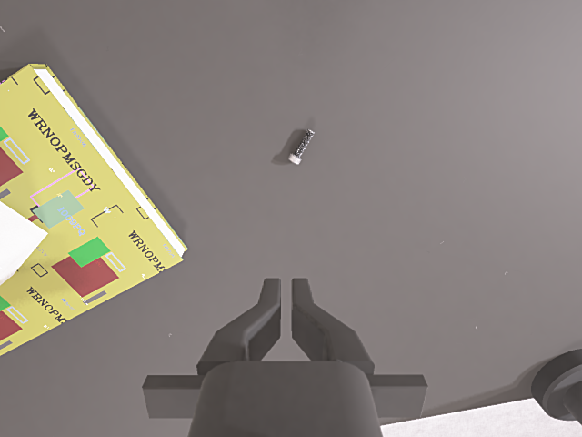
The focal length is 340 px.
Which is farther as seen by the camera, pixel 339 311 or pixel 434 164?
pixel 339 311

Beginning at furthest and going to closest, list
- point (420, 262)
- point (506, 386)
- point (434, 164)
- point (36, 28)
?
1. point (506, 386)
2. point (420, 262)
3. point (434, 164)
4. point (36, 28)

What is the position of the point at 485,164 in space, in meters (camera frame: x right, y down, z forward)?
(0.155, -0.043, 0.267)

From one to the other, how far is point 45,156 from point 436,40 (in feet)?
0.902

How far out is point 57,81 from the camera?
222 mm

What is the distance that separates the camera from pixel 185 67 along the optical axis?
22.5 centimetres

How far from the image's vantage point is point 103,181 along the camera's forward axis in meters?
0.233

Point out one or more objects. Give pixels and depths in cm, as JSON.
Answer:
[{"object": "bolt", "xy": [301, 147], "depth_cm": 24.4}]

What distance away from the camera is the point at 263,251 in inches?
11.22

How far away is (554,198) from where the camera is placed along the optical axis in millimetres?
284

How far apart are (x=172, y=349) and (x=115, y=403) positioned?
95 millimetres

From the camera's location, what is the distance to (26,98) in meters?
0.209

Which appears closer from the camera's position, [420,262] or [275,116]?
[275,116]

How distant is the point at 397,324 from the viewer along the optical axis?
32.8cm

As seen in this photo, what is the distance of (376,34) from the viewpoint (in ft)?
0.738

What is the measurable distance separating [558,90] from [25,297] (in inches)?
17.24

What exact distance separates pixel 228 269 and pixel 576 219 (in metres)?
0.307

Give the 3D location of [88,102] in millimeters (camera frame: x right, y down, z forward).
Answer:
(-138, -79, 229)
